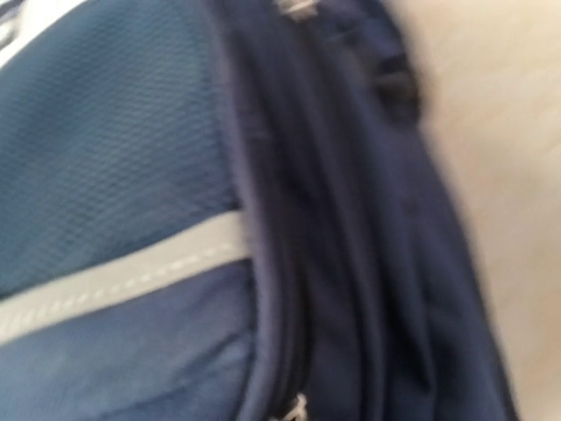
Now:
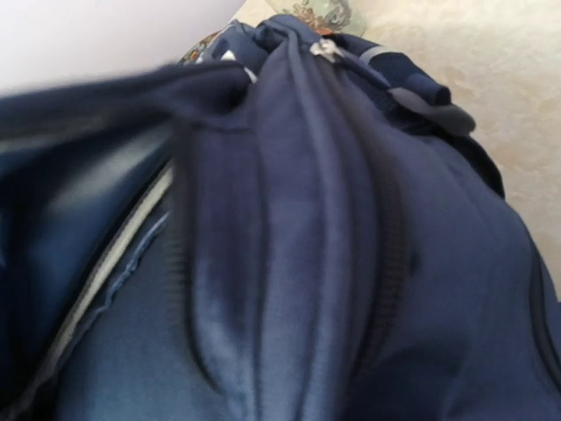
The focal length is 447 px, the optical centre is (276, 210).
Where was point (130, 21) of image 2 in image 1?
out of view
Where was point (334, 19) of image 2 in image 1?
out of view
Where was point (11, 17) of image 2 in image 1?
out of view
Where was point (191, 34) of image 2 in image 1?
out of view
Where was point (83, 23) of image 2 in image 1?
out of view
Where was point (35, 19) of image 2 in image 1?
out of view
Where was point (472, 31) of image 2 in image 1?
out of view
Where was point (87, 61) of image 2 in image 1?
out of view
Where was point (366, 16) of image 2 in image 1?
out of view
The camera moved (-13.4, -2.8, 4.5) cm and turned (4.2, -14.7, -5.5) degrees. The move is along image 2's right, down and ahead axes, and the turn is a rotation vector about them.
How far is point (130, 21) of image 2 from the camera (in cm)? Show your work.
Same point in image 1: out of view, so can't triangulate
Estimated depth ≈ 65.9 cm
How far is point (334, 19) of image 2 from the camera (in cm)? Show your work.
Same point in image 1: out of view, so can't triangulate
Estimated depth ≈ 46.2 cm
